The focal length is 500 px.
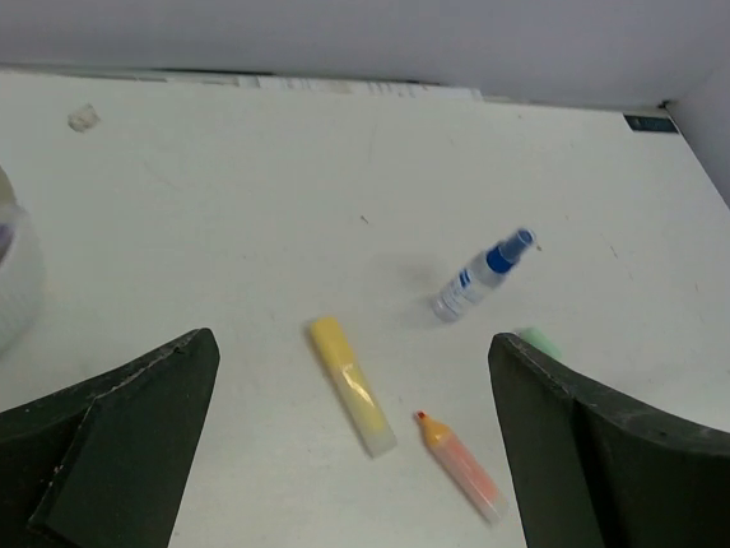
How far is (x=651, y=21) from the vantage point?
2.129ft

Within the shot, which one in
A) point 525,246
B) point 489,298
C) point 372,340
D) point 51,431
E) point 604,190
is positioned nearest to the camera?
point 51,431

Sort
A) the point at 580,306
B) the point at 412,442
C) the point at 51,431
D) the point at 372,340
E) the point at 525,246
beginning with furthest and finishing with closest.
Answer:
the point at 580,306 → the point at 372,340 → the point at 412,442 → the point at 525,246 → the point at 51,431

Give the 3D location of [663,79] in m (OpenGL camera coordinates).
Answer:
(0.463, 0.302, -0.772)

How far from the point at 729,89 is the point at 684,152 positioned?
0.403 ft

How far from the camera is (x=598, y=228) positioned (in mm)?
607

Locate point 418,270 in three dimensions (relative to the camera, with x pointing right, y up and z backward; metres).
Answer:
(0.052, 0.003, -0.487)

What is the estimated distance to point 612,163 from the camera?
26.75 inches

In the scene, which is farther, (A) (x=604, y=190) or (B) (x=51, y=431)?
(A) (x=604, y=190)

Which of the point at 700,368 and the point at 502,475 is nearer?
the point at 502,475

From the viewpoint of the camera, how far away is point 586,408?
86 mm

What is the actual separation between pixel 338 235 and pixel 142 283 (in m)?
0.177

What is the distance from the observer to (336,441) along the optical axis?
0.384 meters

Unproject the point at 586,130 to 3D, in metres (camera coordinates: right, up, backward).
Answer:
(0.310, 0.200, -0.697)

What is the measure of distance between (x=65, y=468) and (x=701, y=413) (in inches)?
24.15

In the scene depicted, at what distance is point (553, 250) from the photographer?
56.2 cm

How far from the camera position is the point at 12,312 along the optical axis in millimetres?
315

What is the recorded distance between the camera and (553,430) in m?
0.097

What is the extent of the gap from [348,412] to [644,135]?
635 mm

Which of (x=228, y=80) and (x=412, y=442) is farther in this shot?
(x=228, y=80)

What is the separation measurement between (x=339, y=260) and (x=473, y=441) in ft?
0.649

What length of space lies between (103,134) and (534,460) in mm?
459

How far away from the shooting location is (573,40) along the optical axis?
643 mm
